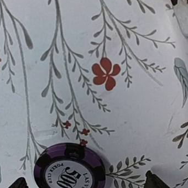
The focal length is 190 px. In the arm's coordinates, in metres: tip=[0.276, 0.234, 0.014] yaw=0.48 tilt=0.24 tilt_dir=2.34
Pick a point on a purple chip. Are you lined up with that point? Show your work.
Purple chip: at (68, 172)
Spot straight below the gripper: (86, 185)
Gap right in the image ≈ -0.009 m
Gap up in the image ≈ 0.008 m
Image right, in the arm's axes = (cos(yaw), sin(yaw)) = (cos(0.48), sin(0.48)) = (0.887, 0.462)
Image up, in the arm's axes = (-sin(yaw), cos(yaw)) = (-0.462, 0.887)
Move = gap right × image right + gap up × image up = -0.009 × (0.887, 0.462) + 0.008 × (-0.462, 0.887) = (-0.012, 0.003) m
New position = tip + move = (0.276, 0.234) + (-0.012, 0.003) = (0.264, 0.237) m
Distance to move = √((-0.012)² + 0.003²) = 0.012 m
Lined up (within 0.02 m)? 0.012 < 0.02, so yes
